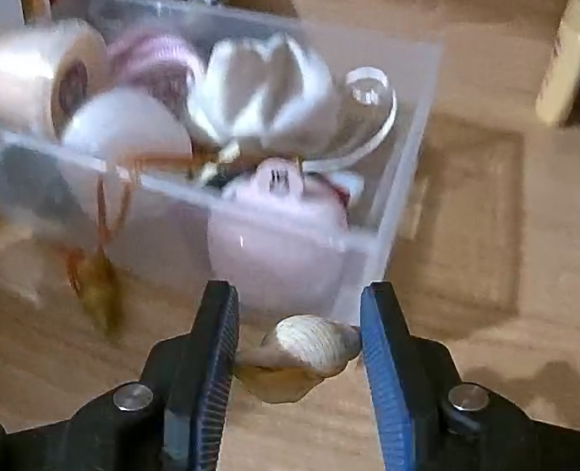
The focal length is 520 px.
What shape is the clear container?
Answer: It is a rectangular, open-topped box.
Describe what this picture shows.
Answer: A gripper's two dark fingers are around a cream shell-like object, in front of a clear bin holding several items, including rounded pink and white ones.
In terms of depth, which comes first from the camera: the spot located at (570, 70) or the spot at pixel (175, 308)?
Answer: the spot at pixel (175, 308)
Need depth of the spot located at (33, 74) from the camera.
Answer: 8.5 in
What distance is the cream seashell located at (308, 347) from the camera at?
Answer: 4.7 in
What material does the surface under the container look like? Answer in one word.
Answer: Wood
